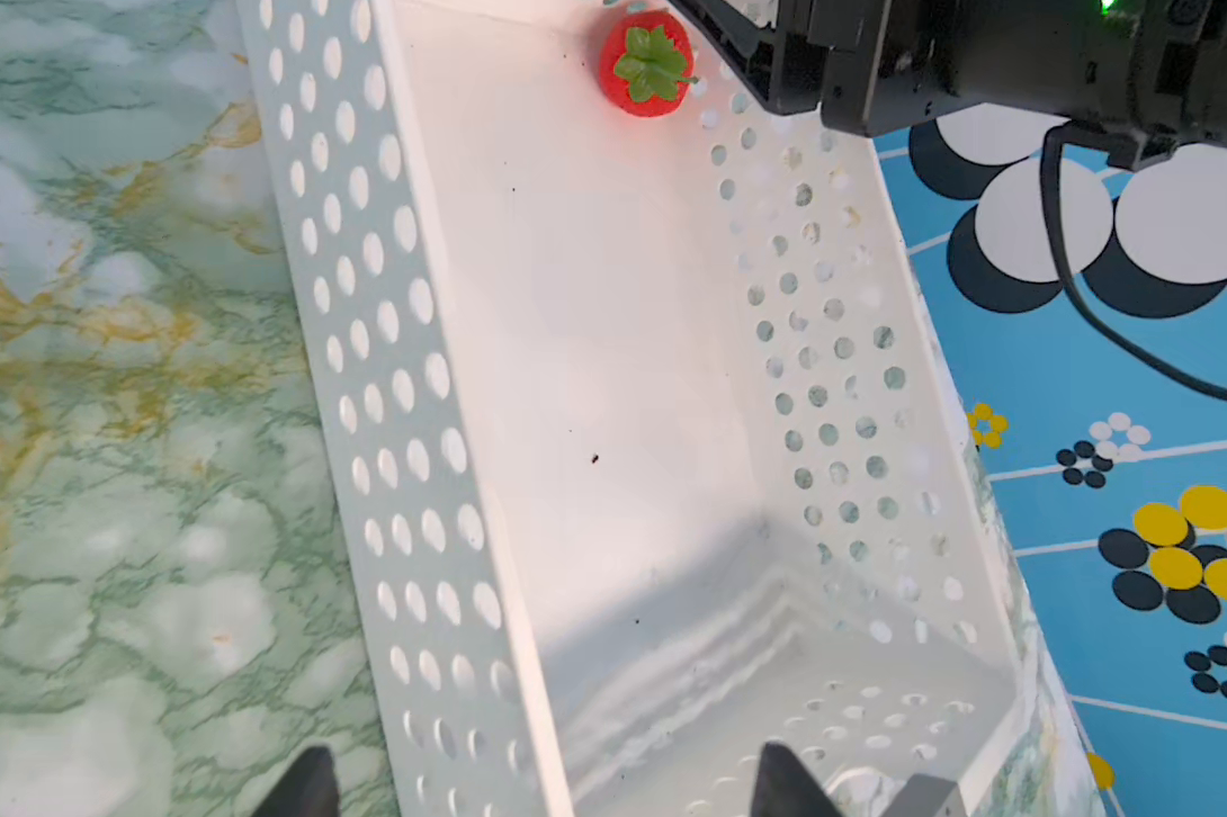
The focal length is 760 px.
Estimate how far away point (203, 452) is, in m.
0.187
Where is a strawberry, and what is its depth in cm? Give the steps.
Position in the image: (642, 69)
Opposite edges: (597, 71), (692, 58)
Span in pixels = √((692 − 597)² + (71 − 58)²) = 96 px
Real span ≈ 3.9 cm
Distance = focal length × real span ÷ span in pixels = 760 × 3.9 ÷ 96 = 30.9 cm
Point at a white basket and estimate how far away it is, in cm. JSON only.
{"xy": [626, 364], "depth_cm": 29.3}
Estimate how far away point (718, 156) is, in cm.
33.0
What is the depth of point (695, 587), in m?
0.290
